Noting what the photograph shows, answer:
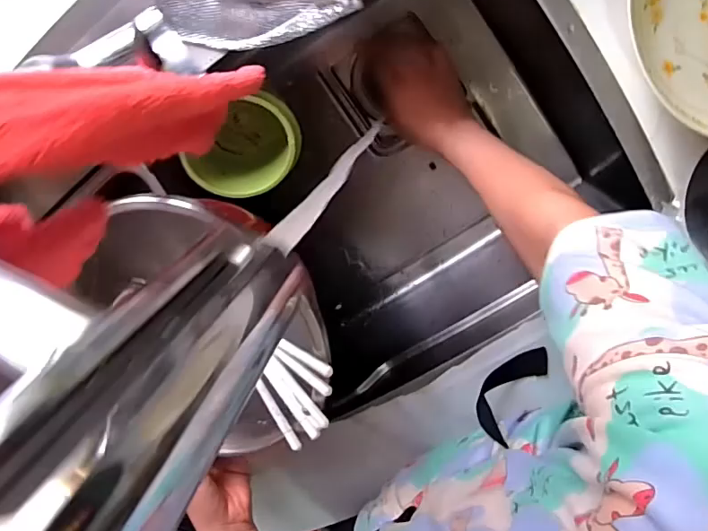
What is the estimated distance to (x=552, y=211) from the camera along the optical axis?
14.79 inches

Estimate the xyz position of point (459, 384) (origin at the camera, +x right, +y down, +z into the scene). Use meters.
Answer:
(0.101, 0.116, 0.522)

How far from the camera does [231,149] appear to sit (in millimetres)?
598

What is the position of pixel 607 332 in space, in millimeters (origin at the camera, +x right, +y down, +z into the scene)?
(132, 38, 267)

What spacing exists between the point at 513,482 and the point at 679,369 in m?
0.14

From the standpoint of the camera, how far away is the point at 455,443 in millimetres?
515

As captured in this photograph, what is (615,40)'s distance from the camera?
394 mm

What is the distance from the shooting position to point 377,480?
22.92 inches

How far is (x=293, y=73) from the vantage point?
65.2cm

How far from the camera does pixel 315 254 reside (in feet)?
2.56

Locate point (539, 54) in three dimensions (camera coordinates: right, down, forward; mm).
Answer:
(213, -236, 573)

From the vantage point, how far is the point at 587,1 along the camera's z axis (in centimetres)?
38.7

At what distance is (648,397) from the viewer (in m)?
0.21
